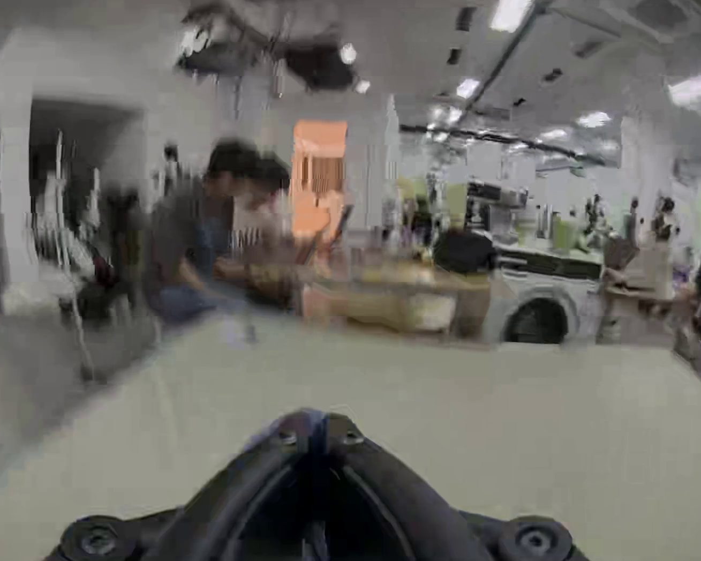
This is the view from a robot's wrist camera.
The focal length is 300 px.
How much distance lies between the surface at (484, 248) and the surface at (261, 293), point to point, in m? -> 1.00
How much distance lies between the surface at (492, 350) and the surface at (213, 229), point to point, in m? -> 1.25
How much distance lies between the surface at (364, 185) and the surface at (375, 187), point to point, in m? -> 0.22
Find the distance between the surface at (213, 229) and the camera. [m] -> 1.29
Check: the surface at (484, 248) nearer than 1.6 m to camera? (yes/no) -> Yes
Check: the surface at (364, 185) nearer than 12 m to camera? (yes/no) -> Yes
